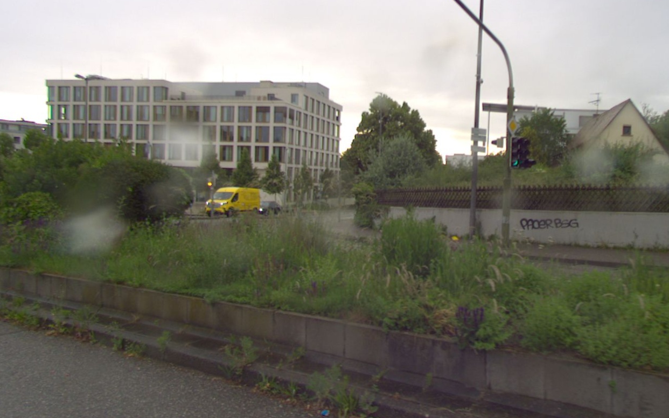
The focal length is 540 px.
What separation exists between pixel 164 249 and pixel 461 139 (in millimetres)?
11967

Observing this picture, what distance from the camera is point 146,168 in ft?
34.3

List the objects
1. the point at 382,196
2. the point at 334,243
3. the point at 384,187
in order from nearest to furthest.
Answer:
the point at 334,243 < the point at 382,196 < the point at 384,187

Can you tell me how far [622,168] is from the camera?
53.9ft

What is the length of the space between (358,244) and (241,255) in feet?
6.06

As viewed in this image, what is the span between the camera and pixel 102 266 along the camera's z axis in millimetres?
7017

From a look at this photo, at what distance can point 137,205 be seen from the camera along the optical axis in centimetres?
1027

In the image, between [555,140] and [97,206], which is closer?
[97,206]

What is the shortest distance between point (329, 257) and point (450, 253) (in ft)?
6.72

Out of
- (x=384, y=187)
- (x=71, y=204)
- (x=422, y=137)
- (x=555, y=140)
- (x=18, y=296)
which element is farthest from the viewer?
(x=555, y=140)

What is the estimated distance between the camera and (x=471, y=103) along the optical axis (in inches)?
672

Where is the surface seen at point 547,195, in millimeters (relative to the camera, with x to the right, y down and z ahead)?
(6440, -374, 15600)

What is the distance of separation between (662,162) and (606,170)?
8.89ft

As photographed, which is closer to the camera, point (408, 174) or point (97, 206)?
point (97, 206)

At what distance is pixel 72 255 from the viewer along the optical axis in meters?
8.34

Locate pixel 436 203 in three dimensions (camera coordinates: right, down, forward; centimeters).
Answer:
(375, -20, 1942)

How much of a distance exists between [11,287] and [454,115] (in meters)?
13.1

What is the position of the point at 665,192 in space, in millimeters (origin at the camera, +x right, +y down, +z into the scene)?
(8538, -410, 13009)

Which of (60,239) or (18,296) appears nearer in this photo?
(18,296)

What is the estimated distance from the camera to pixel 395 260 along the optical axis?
262 inches

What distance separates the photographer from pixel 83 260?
7.78 metres

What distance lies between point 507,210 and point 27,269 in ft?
42.6

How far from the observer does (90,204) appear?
10.2 metres
